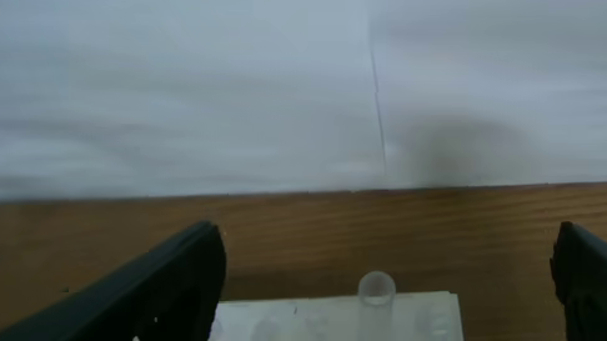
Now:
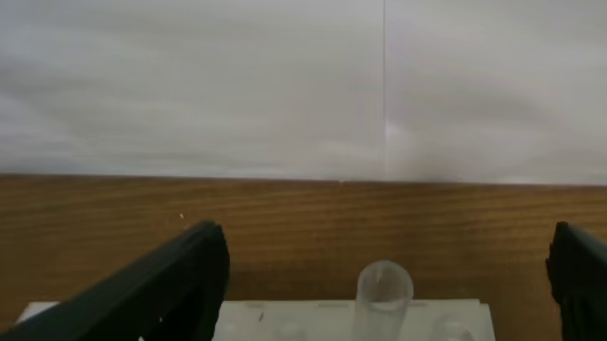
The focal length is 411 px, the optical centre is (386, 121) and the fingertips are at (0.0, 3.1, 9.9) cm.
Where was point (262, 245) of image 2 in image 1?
[290, 249]
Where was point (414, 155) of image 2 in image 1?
[413, 168]
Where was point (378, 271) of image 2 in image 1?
[372, 278]
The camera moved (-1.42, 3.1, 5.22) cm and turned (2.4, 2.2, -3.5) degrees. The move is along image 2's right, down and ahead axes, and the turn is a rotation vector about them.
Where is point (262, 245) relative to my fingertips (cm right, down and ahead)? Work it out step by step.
Match in image 1: (290, 249)
Lens distortion: small
With the camera's turn undone = (290, 249) rotated by (-2.4, -2.2, 3.5) degrees = (263, 263)
Disparity in y = 263 - 245 = 18 px
Pixels from centre = 263 - 121 = 142 px
Depth = (focal length * move down - pixels from centre * move ahead) / disparity = (411 * 3.1 - 142 * 5.22) / 18 = (1274.1 - 741.24) / 18 = 532.86 / 18 = 29.6 cm
Right of the camera = (x - centre x) * depth / focal length = (262 - 386) * 29.6 / 411 = -8.9 cm
Down from the camera = (y - centre y) * depth / focal length = (245 - 121) * 29.6 / 411 = 8.9 cm
From the fingertips = (right, down, depth) - fingertips = (-8.9, 8.9, 29.6) - (0.0, 3.1, 9.9) = (-8.9, 5.8, 19.7) cm
Between the fingers? no
